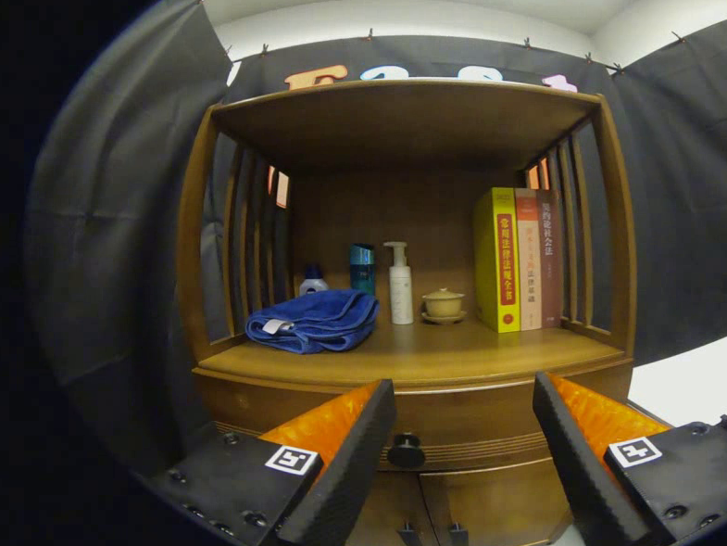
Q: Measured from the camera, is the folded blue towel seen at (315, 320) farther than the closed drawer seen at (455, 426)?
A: yes
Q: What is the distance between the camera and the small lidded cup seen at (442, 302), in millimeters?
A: 626 mm from the camera.
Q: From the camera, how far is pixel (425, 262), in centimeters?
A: Approximately 71.7 cm.
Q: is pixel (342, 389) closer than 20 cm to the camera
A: no
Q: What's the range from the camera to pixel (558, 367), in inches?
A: Roughly 11.6 in.
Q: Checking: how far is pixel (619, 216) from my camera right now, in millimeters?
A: Close to 277 mm.
